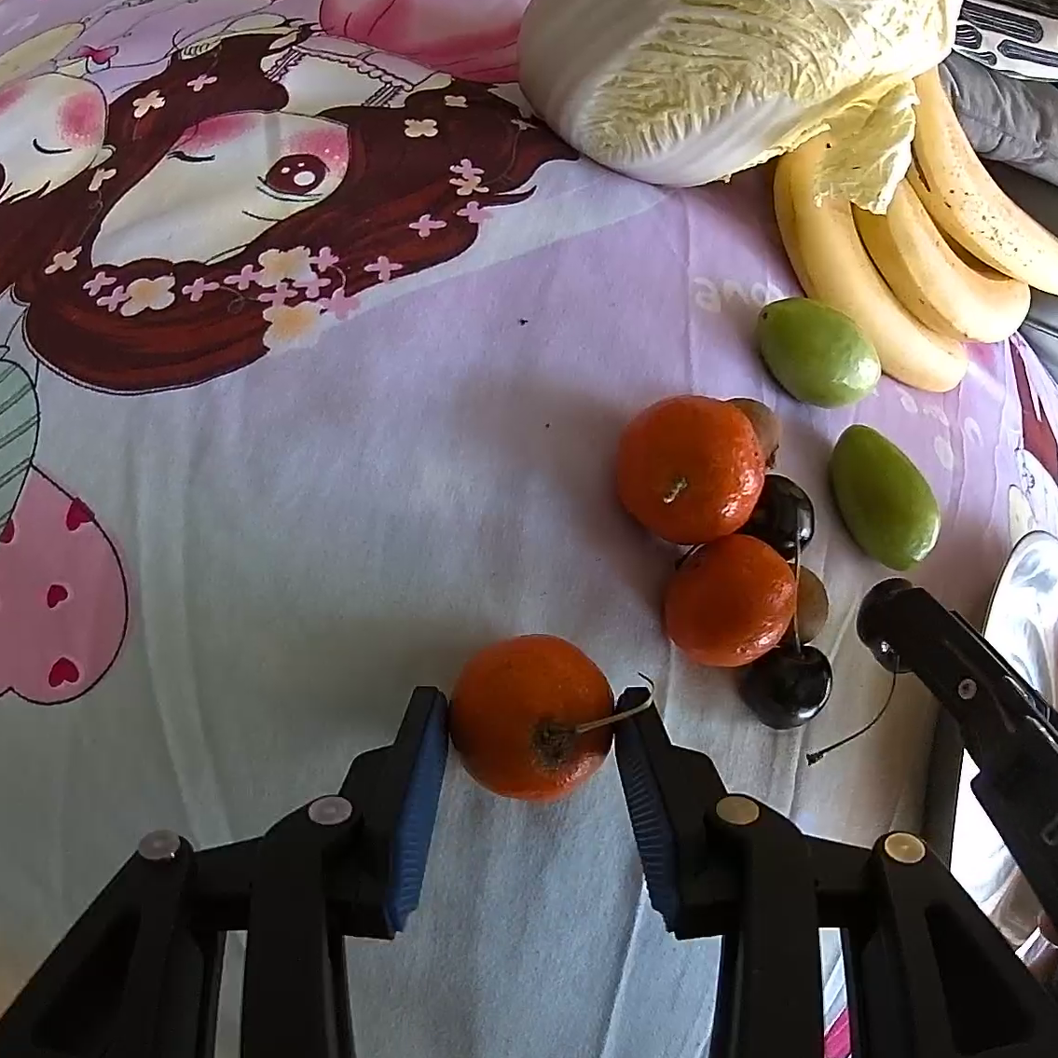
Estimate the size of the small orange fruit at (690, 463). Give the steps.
Physical span ≈ 3.8 cm
Endpoints: (681, 542), (698, 396)
Span in pixels = √((698 - 681)² + (542 - 396)²) = 147 px
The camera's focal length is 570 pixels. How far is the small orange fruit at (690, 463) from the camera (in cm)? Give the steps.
Depth = focal length · physical span / span in pixels = 570 · 3.8 / 147 = 14.7 cm
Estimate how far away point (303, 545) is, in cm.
12.9
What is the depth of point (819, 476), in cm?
19.1
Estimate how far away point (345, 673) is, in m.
0.13
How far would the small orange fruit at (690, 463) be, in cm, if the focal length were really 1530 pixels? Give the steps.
Depth = focal length · physical span / span in pixels = 1530 · 3.8 / 147 = 39.6 cm
